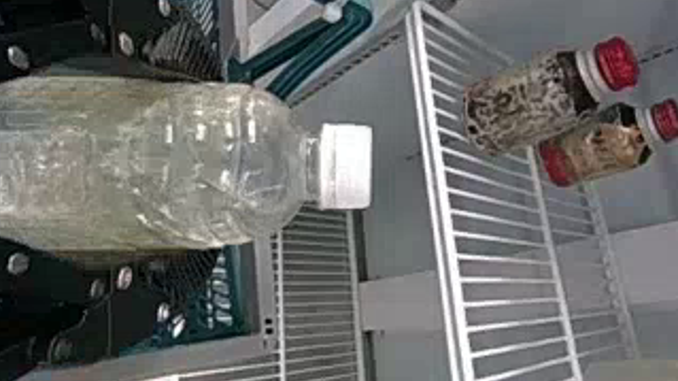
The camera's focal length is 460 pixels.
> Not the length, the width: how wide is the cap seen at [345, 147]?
About 1.8cm
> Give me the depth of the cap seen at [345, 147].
About 15.9cm
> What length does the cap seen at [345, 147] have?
About 2.8cm
